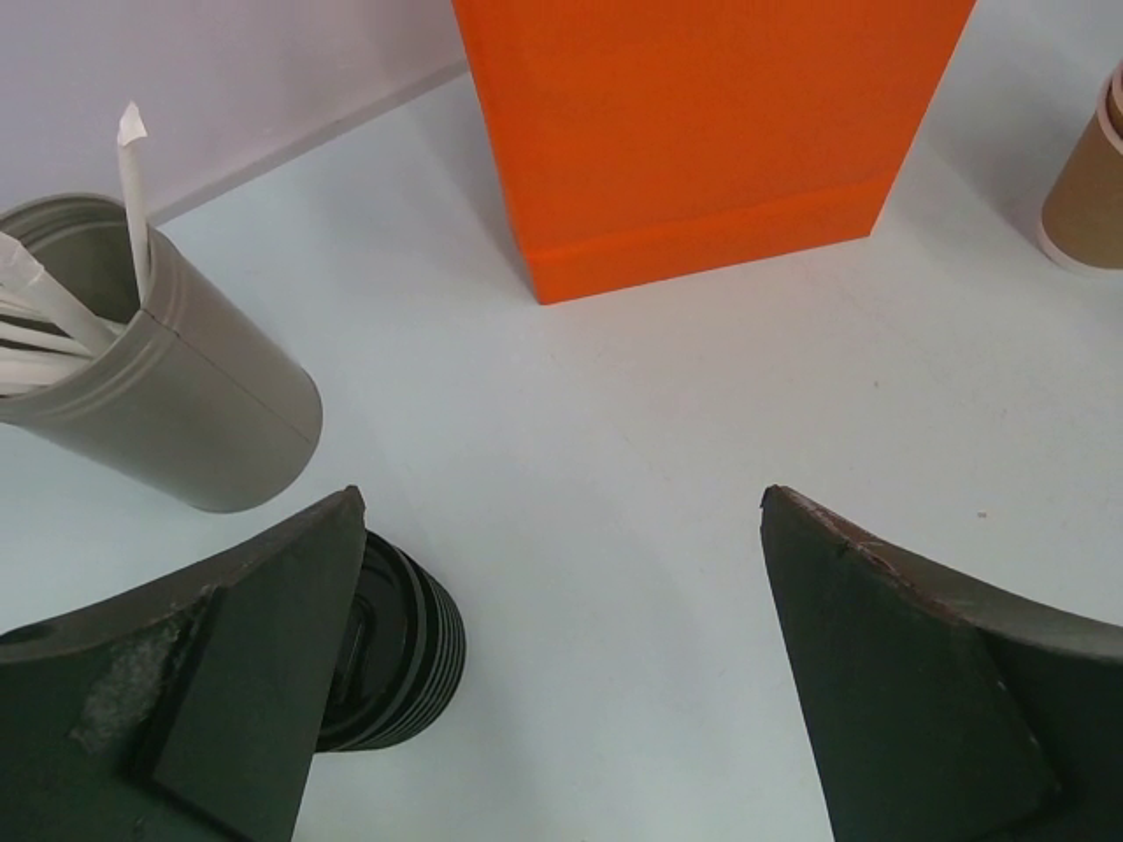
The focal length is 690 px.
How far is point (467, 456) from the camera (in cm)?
39.4
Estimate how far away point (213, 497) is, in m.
0.374
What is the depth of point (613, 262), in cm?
39.7
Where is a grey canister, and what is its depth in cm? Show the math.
Position in the image: (193, 407)
Endpoints: (100, 462), (189, 262)
Size in pixels = √((189 - 100)² + (462 - 262)²) = 219 px
Real size ≈ 10.2 cm
Distance = focal length · real size / size in pixels = 690 · 10.2 / 219 = 32.1 cm
